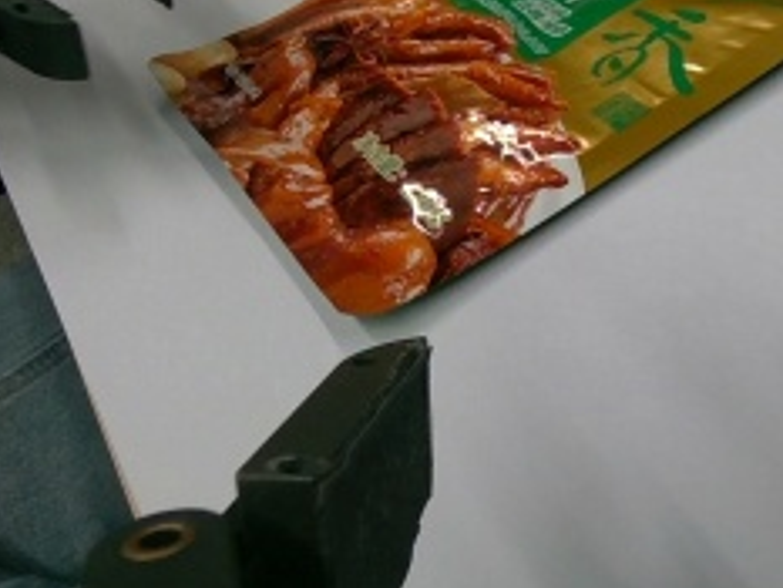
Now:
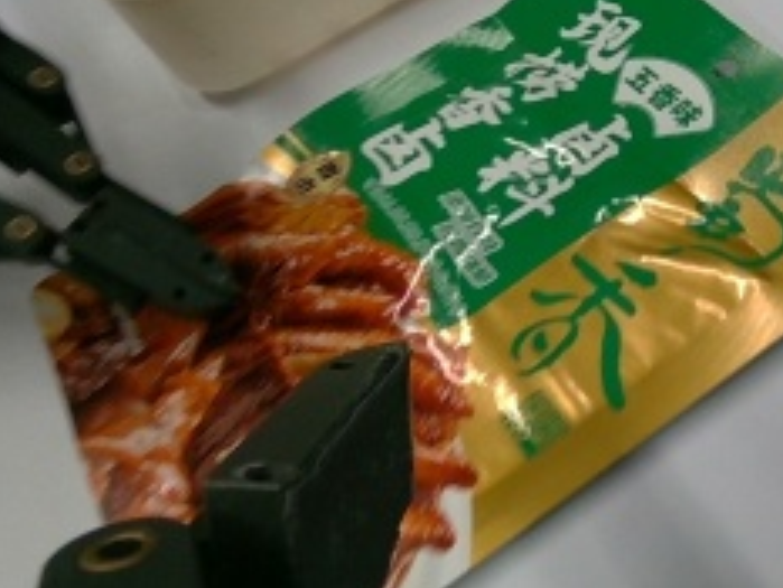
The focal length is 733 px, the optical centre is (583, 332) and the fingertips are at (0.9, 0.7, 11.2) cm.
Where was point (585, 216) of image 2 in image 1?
out of view
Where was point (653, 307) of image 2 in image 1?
[706, 34]
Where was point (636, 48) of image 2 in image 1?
out of view
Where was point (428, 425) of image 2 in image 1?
[533, 114]
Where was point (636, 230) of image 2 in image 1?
out of view
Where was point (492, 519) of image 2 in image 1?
[596, 166]
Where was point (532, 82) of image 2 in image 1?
out of view
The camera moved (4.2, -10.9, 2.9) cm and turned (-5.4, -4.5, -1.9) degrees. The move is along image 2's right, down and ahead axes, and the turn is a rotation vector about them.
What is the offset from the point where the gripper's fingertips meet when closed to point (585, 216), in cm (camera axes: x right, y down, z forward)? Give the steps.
In image 1: out of view, so can't triangulate
Depth by eye ≈ 20.9 cm
Right of the camera = (x - centre x) · depth / focal length = (585 - 583) · 20.9 / 733 = 0.1 cm
Down from the camera = (y - centre y) · depth / focal length = (216 - 332) · 20.9 / 733 = -3.3 cm
From the fingertips = (right, down, depth) - fingertips = (0.1, -3.3, 20.9) - (0.9, 0.7, 11.2) = (-0.8, -4.0, 9.7) cm
Would closing now pinch that exact spot? no
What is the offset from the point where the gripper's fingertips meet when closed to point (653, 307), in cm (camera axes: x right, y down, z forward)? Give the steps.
In image 1: (706, 34)
Lens distortion: small
Without the rotation = (706, 34) rotated by (5.4, 4.5, 1.9) degrees = (785, -51)
Shift in y = -51 - 307 = -358 px
Pixels from centre = -51 - 332 = -383 px
Depth = (focal length · move down - pixels from centre · move ahead) / shift = (733 · (-10.9) - (-383) · 2.9) / (-358) = (-7989.7 - (-1110.7)) / (-358) = -6879 / (-358) = 19.2 cm
Right of the camera = (x - centre x) · depth / focal length = (653 - 583) · 19.2 / 733 = 1.8 cm
Down from the camera = (y - centre y) · depth / focal length = (307 - 332) · 19.2 / 733 = -0.7 cm
From the fingertips = (right, down, depth) - fingertips = (1.8, -0.7, 19.2) - (0.9, 0.7, 11.2) = (0.9, -1.4, 8.0) cm
Would closing now pinch that exact spot? no
